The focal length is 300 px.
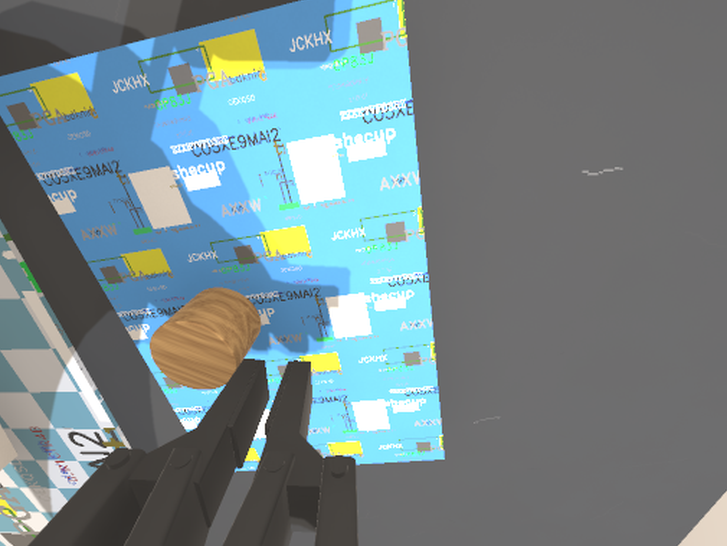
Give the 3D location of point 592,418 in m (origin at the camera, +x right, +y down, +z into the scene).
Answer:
(0.127, 0.081, 0.166)

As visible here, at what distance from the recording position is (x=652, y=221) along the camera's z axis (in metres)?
0.12

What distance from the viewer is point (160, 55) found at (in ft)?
0.29

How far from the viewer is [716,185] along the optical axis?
11.4 cm

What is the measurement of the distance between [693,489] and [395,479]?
0.18 meters

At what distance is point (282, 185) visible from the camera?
101 millimetres

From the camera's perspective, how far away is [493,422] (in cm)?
17.1

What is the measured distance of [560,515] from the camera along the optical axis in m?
0.20

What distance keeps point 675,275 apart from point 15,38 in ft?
0.90

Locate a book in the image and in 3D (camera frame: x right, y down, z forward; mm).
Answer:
(256, 203), at (-38, -24, 104)

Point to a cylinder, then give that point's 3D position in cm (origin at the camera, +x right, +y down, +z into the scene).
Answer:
[206,339], at (-5.2, 2.2, 9.8)

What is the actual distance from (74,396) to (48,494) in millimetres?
121

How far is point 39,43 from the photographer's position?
105mm

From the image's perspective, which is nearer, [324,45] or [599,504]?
[324,45]

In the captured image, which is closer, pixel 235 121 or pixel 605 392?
pixel 235 121

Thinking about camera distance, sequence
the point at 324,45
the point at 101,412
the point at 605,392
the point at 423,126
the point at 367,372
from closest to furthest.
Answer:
the point at 324,45 < the point at 423,126 < the point at 367,372 < the point at 605,392 < the point at 101,412

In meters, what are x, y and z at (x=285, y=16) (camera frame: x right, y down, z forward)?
(-0.022, -0.071, 0.082)

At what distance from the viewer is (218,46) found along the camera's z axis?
0.282 feet

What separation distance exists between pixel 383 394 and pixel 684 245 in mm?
141
